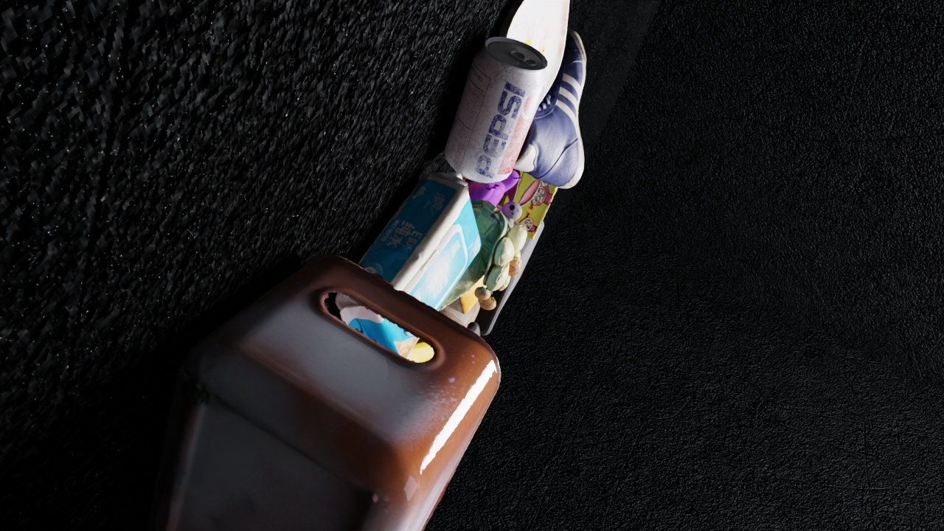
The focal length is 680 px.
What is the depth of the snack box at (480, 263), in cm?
105.7
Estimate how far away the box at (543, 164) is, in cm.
112.2
